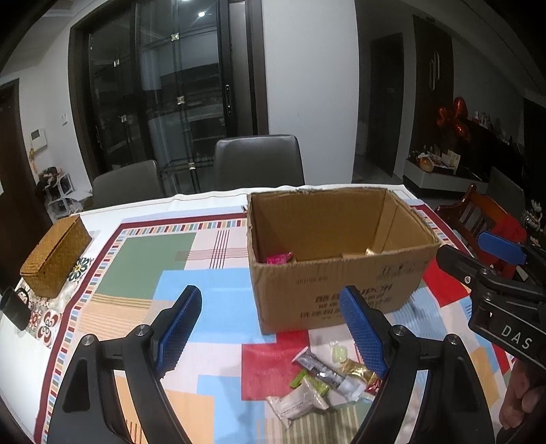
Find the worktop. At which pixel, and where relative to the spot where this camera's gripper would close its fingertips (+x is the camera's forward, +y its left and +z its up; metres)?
(177, 266), offset (0.266, 0.189, -0.036)

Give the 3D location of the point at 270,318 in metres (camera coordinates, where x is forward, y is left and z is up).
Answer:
(0.244, 0.000, -0.106)

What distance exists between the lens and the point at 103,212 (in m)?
0.624

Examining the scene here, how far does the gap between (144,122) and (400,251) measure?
168.5 centimetres

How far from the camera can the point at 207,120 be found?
1.249 meters

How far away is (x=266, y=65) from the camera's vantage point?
95.0 centimetres

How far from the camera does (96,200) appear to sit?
2.216 feet

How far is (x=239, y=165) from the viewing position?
0.857 m

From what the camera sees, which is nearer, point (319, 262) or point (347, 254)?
point (319, 262)

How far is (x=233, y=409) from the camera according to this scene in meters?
0.190

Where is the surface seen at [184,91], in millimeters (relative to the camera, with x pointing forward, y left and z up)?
(1099, 580, 948)

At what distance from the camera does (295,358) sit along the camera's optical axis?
0.241 meters

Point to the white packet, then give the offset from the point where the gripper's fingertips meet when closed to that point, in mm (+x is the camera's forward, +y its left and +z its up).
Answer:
(300, 405), offset (43, -34, -157)

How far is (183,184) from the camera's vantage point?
1555mm

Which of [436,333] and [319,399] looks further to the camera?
[436,333]

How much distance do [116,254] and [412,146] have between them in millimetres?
2781

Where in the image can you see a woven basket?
(56, 258)

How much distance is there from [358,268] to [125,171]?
887mm

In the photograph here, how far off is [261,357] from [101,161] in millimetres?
2006

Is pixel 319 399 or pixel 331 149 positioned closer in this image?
pixel 319 399
